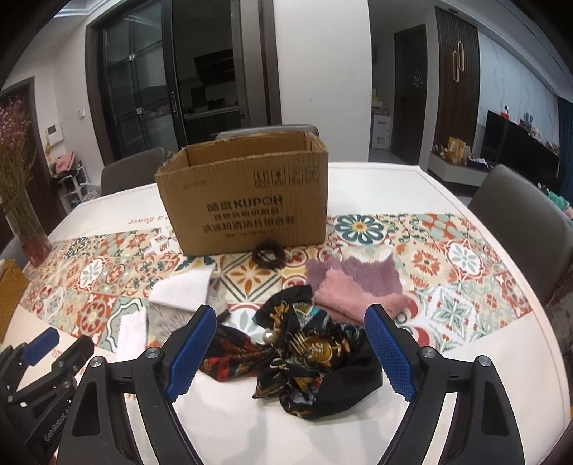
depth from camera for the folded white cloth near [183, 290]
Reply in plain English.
The distance between the lens and the folded white cloth near [183, 290] is 25.2 cm.
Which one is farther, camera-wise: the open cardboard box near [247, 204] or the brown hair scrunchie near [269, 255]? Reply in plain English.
Comparing the brown hair scrunchie near [269, 255] and the open cardboard box near [247, 204], the more distant object is the brown hair scrunchie.
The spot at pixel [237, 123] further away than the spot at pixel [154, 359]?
yes
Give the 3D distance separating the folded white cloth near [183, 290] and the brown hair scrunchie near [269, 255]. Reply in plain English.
A string stretched from the folded white cloth near [183, 290] to the brown hair scrunchie near [269, 255] would measure 14.1 cm.
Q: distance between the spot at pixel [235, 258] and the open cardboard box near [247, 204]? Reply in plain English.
Between the spot at pixel [235, 258] and the open cardboard box near [247, 204], the distance is 9.6 cm.
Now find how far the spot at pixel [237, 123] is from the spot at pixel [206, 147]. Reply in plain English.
Between the spot at pixel [206, 147] and the spot at pixel [237, 123], the distance is 311.5 cm.
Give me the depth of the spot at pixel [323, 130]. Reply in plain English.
The estimated depth of the spot at pixel [323, 130] from the camera is 130.4 cm.
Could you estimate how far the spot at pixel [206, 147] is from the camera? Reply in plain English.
Relative to the camera, the spot at pixel [206, 147] sits at a depth of 35.5 cm.
